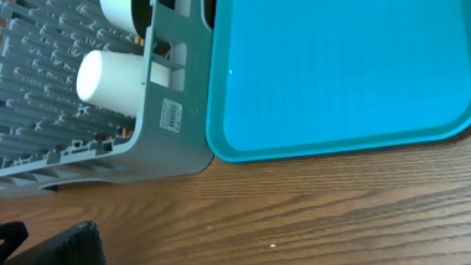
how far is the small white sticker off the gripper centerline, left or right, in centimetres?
13.2cm to the left.

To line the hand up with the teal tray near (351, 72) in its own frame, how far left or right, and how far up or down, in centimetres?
5.5cm to the right; 7.3cm down.

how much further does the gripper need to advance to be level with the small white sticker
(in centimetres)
~31.1cm.

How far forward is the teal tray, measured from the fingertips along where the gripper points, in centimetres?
~30.4cm.

